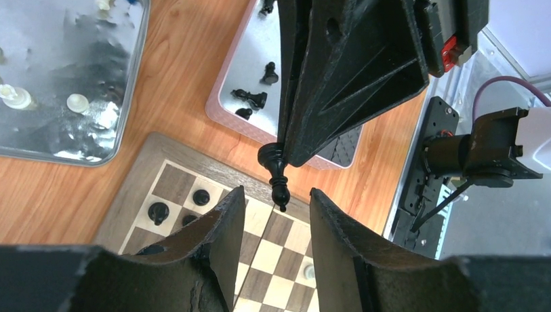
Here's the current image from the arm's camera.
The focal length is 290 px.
Input: Would you say the point at <383, 45> or the point at <190, 242> is farther from the camera?
Output: The point at <383, 45>.
Input: In terms of distance to the camera, which is greater: the point at <59, 146> or the point at <350, 200>?
Output: The point at <350, 200>.
Input: What's the range from the camera to the point at <197, 129> in inches?
Output: 12.2 inches.
Input: Of the point at <38, 54> and the point at <352, 211>, which lies nearer to the camera?
Output: The point at <38, 54>.
